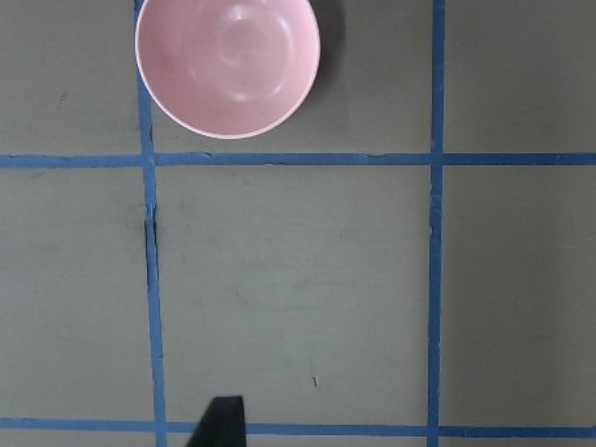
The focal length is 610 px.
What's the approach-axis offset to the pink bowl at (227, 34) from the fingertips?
Depth-wise, along the approach, the pink bowl at (227, 34) lies in front of the fingers by 13.3 inches.
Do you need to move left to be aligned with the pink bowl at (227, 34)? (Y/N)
Y
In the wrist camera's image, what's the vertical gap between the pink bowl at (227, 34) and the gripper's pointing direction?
According to the wrist camera, the pink bowl at (227, 34) sits relative to the claw's center line at 5.8 inches up.
